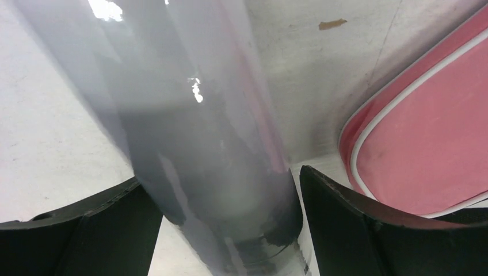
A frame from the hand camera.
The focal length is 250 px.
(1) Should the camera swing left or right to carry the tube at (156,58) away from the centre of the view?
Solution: Right
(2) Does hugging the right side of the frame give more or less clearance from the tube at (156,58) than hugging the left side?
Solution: More
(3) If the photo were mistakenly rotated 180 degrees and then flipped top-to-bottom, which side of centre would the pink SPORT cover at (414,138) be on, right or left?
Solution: Left
